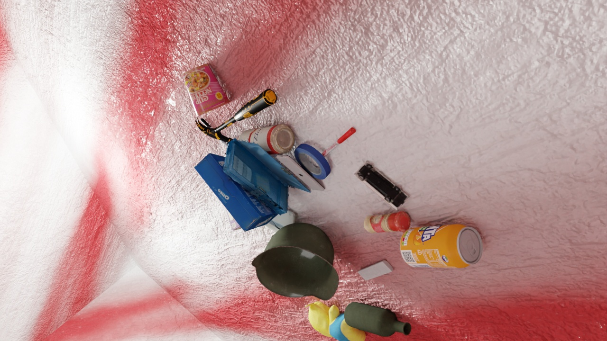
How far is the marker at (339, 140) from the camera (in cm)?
91.3
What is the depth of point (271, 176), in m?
0.995
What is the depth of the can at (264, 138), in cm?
104.3
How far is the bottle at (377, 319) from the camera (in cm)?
118.4
